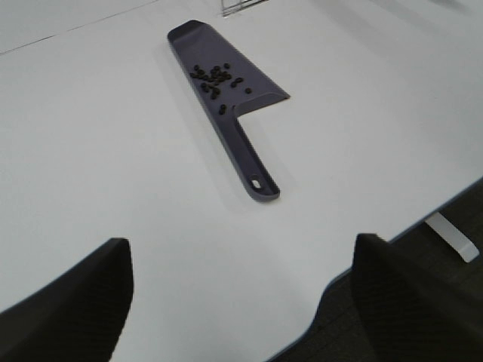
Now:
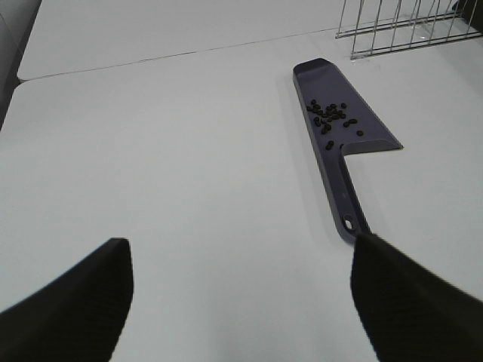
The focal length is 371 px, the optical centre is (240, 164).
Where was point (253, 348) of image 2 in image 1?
[191, 331]
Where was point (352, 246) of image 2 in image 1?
[264, 204]
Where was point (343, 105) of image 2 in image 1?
[225, 65]
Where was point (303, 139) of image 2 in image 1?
[194, 108]
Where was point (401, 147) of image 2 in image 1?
[288, 96]
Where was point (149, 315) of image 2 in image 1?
hidden
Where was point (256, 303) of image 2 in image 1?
[184, 287]
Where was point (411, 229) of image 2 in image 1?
[312, 172]
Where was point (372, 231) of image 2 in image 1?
[278, 186]
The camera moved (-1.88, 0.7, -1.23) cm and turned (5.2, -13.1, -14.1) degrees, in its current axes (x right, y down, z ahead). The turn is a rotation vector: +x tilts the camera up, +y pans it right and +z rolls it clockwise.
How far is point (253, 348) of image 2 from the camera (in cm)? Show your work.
In image 1: (191, 331)
Lens distortion: small
Corrected for the turn = (191, 331) rotated by (-5.2, 13.1, 14.1) degrees = (231, 363)
Shift in x = 231 - 253 = -22 px
Pixels from centre = 231 - 240 = -9 px
Depth = (focal length * move right - pixels from centre * move ahead) / shift = (371 * (-1.88) - (-9) * (-1.23)) / (-22) = (-697.48 - 11.07) / (-22) = -708.55 / (-22) = 32.2 cm
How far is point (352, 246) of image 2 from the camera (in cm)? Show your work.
In image 1: (264, 204)
Lens distortion: small
Corrected for the turn = (264, 204) rotated by (-5.2, 13.1, 14.1) degrees = (337, 256)
Shift in x = 337 - 352 = -15 px
Pixels from centre = 337 - 240 = 97 px
Depth = (focal length * move right - pixels from centre * move ahead) / shift = (371 * (-1.88) - 97 * (-1.23)) / (-15) = (-697.48 - (-119.31)) / (-15) = -578.17 / (-15) = 38.5 cm
